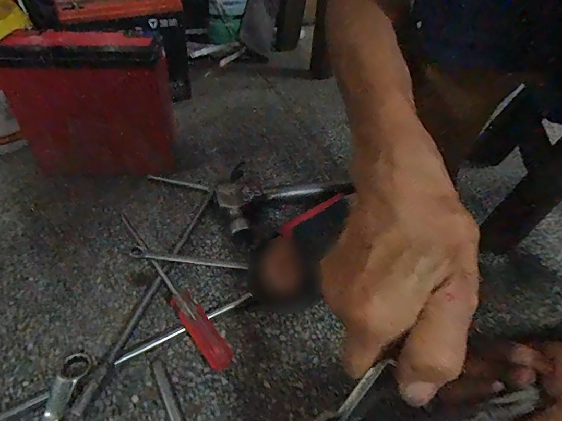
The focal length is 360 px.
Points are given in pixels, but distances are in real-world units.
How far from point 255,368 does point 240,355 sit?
1.8cm

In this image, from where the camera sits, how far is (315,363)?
0.327 m

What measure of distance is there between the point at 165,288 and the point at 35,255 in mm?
163

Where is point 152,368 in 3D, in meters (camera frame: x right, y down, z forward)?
(-0.115, 0.142, 0.311)

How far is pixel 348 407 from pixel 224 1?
825 mm

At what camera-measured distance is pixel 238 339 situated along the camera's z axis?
0.339 metres

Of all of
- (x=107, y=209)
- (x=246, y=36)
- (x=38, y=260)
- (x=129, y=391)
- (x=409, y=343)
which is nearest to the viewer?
(x=409, y=343)

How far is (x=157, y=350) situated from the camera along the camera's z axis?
0.321 meters

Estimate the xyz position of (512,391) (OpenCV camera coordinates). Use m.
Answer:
(0.135, 0.107, 0.223)

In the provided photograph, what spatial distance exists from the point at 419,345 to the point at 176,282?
274 mm

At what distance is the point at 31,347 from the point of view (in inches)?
12.48

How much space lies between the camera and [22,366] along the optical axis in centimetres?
30.5

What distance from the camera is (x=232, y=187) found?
0.443 metres

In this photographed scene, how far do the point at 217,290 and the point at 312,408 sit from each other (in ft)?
0.467

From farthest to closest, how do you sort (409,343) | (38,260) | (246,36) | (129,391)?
(246,36) → (38,260) → (129,391) → (409,343)

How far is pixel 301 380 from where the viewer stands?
1.041 ft

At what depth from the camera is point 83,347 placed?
319 millimetres

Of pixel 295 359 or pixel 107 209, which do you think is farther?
pixel 107 209

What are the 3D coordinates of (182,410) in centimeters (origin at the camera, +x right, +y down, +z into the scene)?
(-8.2, 16.7, 29.1)

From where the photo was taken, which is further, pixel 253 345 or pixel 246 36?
pixel 246 36

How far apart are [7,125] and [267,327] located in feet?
1.577

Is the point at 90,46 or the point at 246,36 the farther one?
the point at 246,36

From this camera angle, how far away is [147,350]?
319 millimetres
